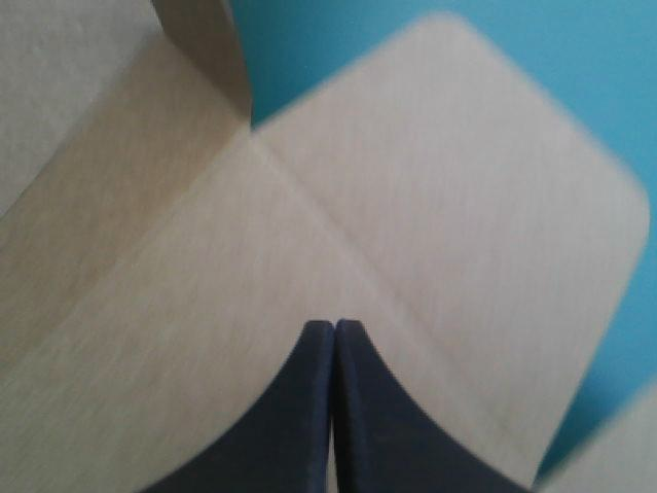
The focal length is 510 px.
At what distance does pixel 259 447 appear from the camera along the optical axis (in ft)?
0.233

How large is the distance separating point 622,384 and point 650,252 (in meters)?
0.075

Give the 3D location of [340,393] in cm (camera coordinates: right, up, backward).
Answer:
(0.2, -2.7, -9.4)

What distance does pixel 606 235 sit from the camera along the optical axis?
286mm

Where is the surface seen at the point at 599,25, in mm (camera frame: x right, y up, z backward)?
(183, 149, -339)

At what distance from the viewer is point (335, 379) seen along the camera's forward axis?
0.329 ft

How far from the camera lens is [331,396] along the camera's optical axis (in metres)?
0.100

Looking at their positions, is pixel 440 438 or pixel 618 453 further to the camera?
pixel 618 453

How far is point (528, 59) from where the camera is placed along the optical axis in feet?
1.099

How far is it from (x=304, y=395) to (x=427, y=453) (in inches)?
0.93

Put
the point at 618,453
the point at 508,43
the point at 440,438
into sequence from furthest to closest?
the point at 508,43 → the point at 618,453 → the point at 440,438

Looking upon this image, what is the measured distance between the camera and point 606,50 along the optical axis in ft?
1.089

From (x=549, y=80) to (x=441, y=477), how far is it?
0.325m

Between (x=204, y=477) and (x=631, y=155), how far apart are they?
32.5 cm

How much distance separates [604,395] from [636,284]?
2.52 inches

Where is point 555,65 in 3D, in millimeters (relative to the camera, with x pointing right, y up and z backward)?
(149, 119, -332)

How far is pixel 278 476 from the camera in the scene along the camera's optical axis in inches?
2.49

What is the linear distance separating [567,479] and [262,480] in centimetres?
24.4

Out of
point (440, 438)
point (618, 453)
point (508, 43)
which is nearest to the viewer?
point (440, 438)

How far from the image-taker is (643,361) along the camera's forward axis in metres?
0.270

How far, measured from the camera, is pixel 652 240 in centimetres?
28.8

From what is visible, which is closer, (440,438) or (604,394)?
(440,438)
